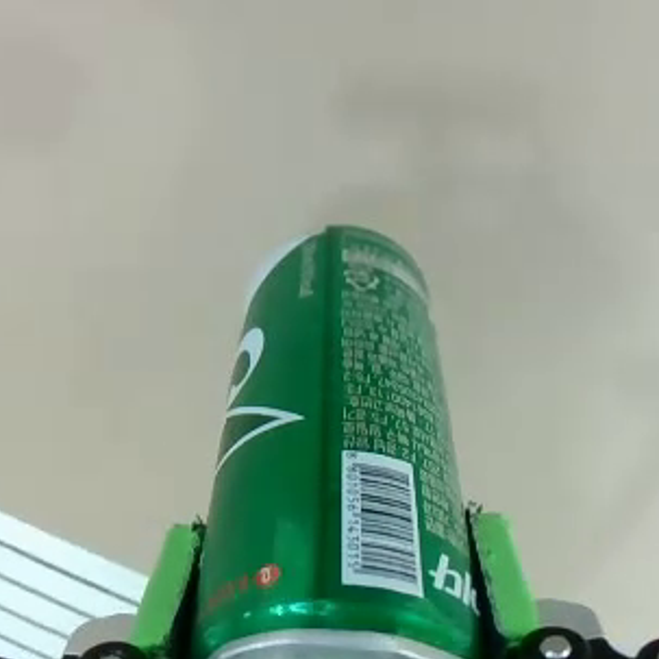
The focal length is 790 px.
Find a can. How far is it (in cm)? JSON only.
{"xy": [336, 627], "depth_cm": 10.1}
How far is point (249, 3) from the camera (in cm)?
31.7
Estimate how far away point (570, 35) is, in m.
0.324
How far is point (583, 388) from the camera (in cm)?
37.2
